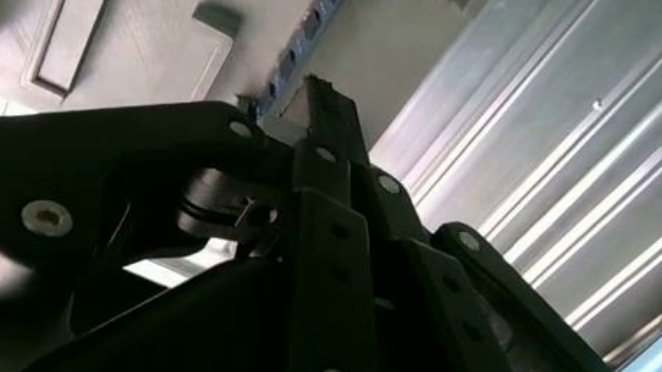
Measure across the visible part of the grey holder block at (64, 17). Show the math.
True size: about 1.8 cm
Opposite edges: (45, 10), (95, 28)
Size in the image = sqrt((95 - 45)^2 + (28 - 10)^2) = 53 px
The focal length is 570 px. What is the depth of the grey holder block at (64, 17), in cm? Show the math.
Depth = focal length * true size / size in the image = 570 * 1.8 / 53 = 19.4 cm
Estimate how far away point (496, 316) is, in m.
0.112
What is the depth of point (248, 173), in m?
0.118
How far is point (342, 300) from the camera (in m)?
0.082
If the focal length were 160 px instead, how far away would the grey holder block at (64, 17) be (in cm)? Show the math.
Depth = focal length * true size / size in the image = 160 * 1.8 / 53 = 5.4 cm
